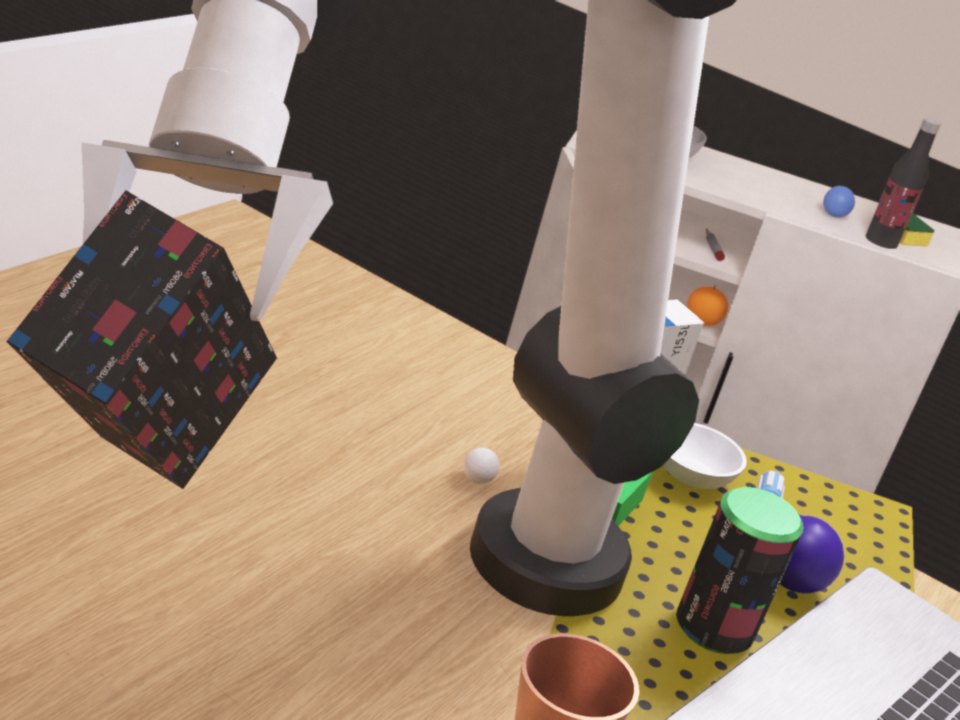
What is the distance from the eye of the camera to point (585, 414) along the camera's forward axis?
99.6 cm

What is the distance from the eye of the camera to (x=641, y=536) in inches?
47.50

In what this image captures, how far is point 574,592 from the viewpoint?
3.511ft

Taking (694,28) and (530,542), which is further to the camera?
(530,542)

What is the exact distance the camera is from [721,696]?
40.62 inches

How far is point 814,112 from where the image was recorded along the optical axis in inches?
217.60

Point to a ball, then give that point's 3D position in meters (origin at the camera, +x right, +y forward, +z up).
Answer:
(481,465), at (0.001, 1.199, -0.092)

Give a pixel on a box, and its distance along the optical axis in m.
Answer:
(149, 338), 0.707 m

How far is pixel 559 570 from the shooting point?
42.46 inches

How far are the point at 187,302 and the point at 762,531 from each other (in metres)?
0.508

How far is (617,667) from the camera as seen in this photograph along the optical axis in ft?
3.088

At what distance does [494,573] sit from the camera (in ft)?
3.562

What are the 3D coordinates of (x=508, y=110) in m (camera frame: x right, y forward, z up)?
(0.097, 4.671, 0.847)

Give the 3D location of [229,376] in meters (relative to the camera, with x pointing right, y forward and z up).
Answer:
(-0.150, 0.826, -0.010)

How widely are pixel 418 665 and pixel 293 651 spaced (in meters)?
0.091

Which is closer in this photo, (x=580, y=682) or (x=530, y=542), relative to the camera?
(x=580, y=682)

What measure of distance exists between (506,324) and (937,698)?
2293 mm

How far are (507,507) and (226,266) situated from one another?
46.0cm

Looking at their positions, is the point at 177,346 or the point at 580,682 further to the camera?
the point at 580,682
